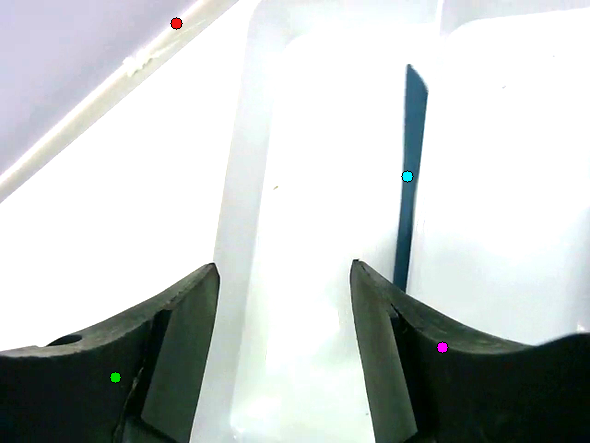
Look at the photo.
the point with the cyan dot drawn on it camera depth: 20 centimetres
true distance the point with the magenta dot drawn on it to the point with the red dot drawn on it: 32 centimetres
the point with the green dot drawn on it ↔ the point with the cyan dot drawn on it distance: 17 centimetres
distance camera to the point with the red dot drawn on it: 29 centimetres
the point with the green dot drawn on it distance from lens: 7 centimetres
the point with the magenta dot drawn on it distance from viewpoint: 7 centimetres
